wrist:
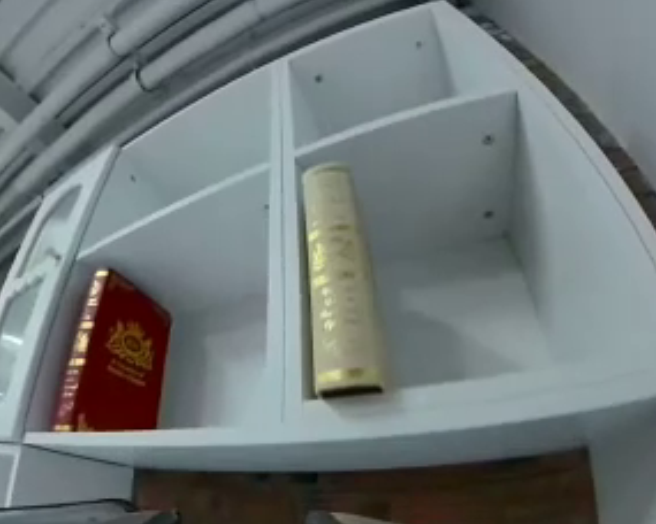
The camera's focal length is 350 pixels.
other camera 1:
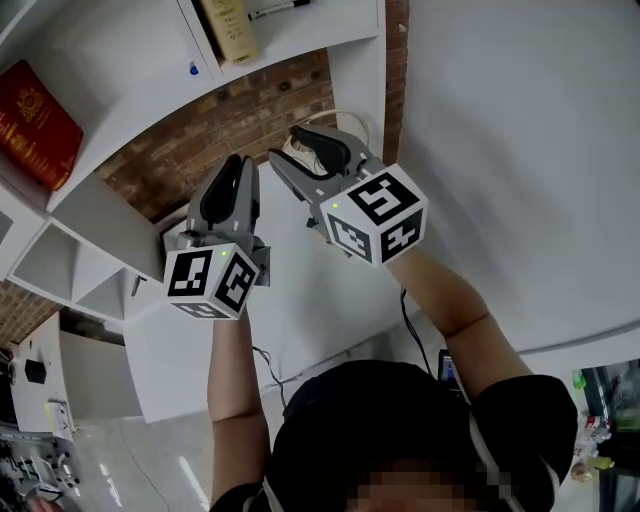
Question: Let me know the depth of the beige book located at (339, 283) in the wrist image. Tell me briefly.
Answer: 26.7 centimetres.

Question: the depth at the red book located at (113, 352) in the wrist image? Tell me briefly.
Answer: Estimated at 44.5 centimetres.

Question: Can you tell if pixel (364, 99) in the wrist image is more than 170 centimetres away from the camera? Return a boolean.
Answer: False

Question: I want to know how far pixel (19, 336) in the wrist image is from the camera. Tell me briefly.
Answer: Roughly 44.0 centimetres.

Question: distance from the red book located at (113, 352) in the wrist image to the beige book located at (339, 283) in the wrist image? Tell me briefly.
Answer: Close to 39.0 centimetres.

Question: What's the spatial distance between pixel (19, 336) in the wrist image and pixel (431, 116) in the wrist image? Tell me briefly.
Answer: About 69.7 centimetres, straight-line.

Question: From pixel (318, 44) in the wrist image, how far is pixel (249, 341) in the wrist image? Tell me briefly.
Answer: Roughly 54.1 centimetres.

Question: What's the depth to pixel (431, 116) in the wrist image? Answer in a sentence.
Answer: It's roughly 39.2 centimetres from the lens.

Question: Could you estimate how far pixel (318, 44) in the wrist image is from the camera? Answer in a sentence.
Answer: It's 60.2 centimetres away.

